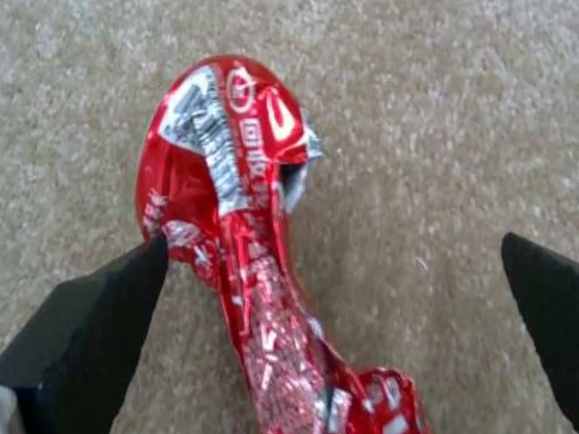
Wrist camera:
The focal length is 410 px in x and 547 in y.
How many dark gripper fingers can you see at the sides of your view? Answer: Two fingers
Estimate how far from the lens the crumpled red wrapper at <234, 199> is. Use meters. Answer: 0.124m
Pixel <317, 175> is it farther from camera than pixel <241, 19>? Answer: No
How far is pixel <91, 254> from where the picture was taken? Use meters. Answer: 0.172m
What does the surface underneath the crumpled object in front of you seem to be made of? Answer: Beige carpet
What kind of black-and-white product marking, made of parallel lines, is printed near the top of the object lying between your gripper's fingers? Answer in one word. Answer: Barcode
